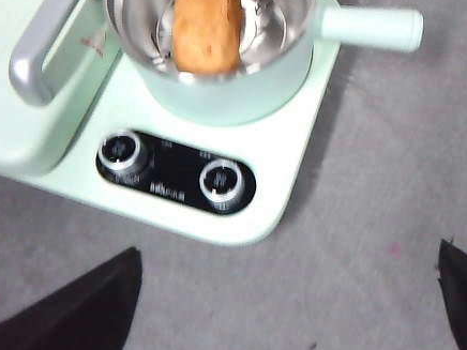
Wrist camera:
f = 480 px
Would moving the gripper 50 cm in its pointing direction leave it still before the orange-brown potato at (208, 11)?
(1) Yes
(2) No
2
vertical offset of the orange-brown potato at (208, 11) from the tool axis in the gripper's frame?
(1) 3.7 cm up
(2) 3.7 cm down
1
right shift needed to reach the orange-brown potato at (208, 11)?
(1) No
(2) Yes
1
